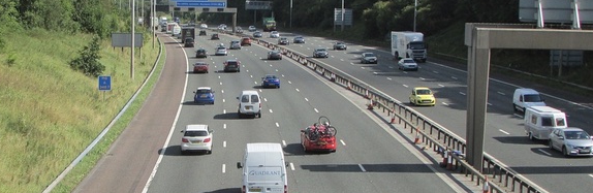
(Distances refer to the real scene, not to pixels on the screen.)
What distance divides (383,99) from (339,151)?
19032 mm

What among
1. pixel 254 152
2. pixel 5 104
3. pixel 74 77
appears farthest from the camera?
pixel 74 77

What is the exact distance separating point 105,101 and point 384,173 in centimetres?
2743

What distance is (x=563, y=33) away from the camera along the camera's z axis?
3731 cm

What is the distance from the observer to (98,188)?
32904 mm

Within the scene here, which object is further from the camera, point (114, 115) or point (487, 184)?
point (114, 115)

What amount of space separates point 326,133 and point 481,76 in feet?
28.2

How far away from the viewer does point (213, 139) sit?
46938 millimetres

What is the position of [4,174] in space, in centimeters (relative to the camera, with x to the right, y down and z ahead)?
(-1143, 307, 3256)

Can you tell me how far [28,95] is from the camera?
50784 millimetres

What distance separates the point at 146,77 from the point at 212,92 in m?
15.4

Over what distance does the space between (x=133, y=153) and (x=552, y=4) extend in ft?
70.0

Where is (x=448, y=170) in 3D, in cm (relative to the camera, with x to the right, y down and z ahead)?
(687, 336, 3804)

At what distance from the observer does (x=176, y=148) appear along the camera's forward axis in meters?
43.7

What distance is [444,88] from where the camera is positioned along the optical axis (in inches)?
2931

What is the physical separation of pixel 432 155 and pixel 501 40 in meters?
7.55

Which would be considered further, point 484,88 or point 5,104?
point 5,104

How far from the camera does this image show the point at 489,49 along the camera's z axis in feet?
122

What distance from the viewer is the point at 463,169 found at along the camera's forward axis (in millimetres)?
37836

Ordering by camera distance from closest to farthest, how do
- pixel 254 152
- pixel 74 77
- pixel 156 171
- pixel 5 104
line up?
pixel 254 152 < pixel 156 171 < pixel 5 104 < pixel 74 77

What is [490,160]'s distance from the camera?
37430mm

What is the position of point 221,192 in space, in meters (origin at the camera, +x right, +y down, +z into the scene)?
(-2.94, 3.77, 32.84)

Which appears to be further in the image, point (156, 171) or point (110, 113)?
point (110, 113)
